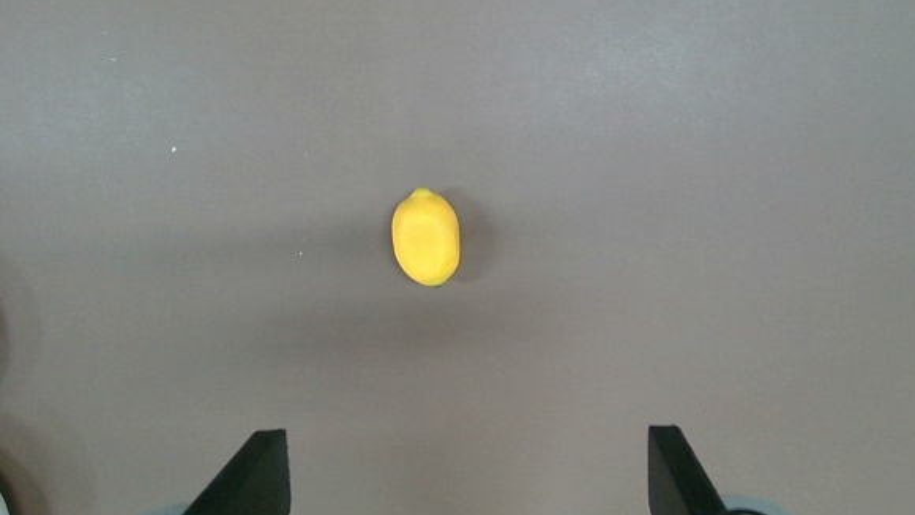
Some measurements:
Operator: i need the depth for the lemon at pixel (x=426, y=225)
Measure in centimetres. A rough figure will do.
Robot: I'd estimate 55 cm.
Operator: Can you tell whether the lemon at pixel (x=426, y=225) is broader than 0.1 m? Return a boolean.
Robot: false
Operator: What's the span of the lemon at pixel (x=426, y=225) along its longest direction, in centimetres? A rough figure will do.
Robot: Maybe 9 cm.
